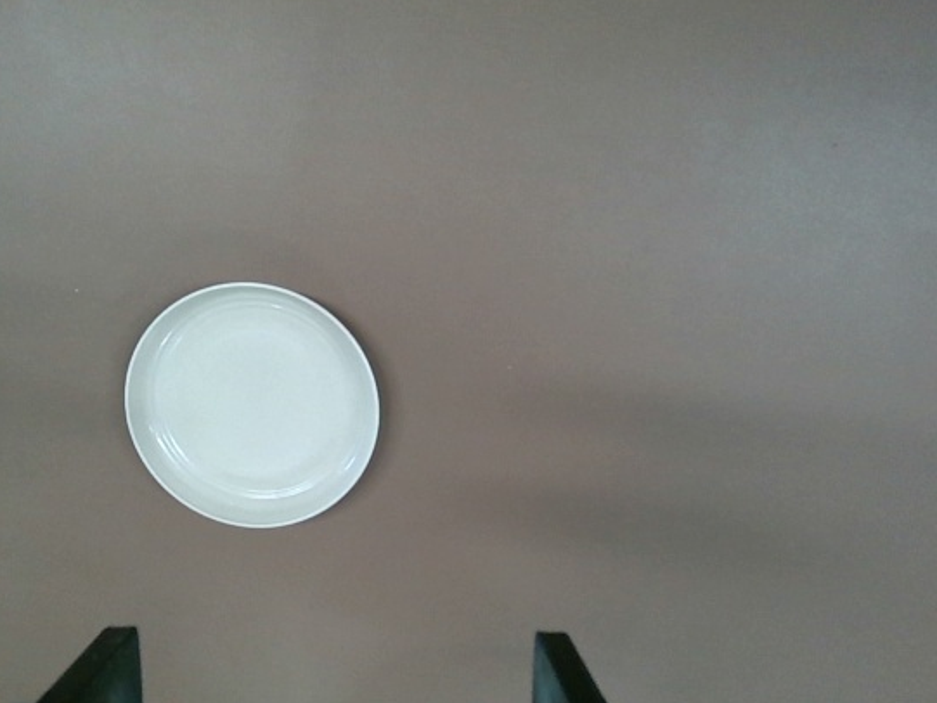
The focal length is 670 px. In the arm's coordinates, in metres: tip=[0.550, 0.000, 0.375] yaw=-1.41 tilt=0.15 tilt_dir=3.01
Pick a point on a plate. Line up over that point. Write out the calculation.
Plate: at (250, 386)
Where the gripper would land: (388, 357)
Gap right in the image ≈ -0.110 m
Gap up in the image ≈ -0.023 m
Image right, in the arm's axes = (cos(yaw), sin(yaw)) = (cos(-1.41), sin(-1.41)) = (0.160, -0.987)
Image up, in the arm's axes = (-sin(yaw), cos(yaw)) = (0.987, 0.160)
Move = gap right · image right + gap up · image up = -0.110 · (0.160, -0.987) + (-0.023) · (0.987, 0.160) = (-0.040, 0.105) m
Target = tip + move = (0.550, 0.000) + (-0.040, 0.105) = (0.510, 0.105) m
Length of the move = √((-0.040)² + 0.105²) = 0.112 m
Already lined up (within 0.02 m)? 0.112 ≥ 0.02, so no
